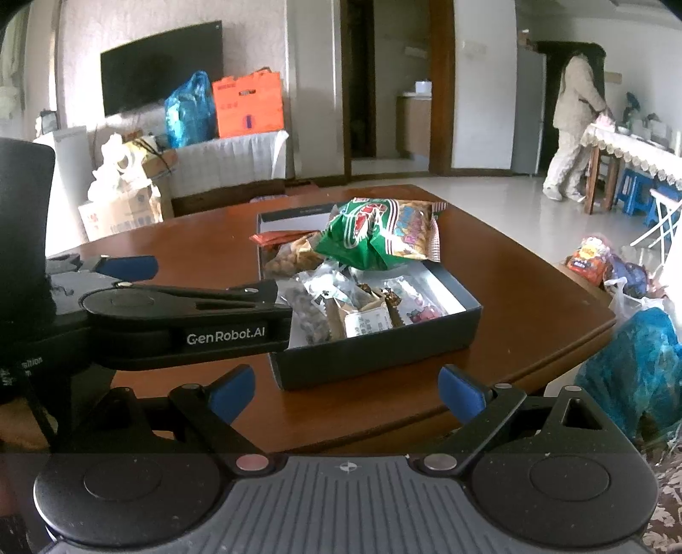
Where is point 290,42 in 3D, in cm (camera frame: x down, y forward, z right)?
(-196.7, 192.7, -45.0)

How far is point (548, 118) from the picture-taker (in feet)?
9.965

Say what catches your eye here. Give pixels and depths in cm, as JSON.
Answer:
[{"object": "grey shallow box", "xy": [375, 354], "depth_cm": 26.4}, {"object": "big green chip bag", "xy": [375, 237], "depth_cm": 33.9}]

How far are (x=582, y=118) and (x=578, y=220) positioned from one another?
974 mm

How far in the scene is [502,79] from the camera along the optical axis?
2.573 meters

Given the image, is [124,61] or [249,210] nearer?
[249,210]

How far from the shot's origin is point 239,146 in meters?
1.877

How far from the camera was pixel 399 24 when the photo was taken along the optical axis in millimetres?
3070

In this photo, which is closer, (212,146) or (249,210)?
(249,210)

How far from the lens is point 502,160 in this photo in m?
3.118

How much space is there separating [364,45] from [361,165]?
1.751 m

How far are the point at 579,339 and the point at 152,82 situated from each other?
2774 millimetres

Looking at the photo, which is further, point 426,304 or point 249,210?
point 249,210

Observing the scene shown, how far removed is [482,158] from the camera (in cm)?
303.6

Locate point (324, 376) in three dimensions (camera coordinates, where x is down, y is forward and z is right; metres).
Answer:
(0.071, 0.261, -0.019)

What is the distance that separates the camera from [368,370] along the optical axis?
274mm

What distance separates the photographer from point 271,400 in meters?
0.252

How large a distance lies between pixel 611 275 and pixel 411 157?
133.43 inches
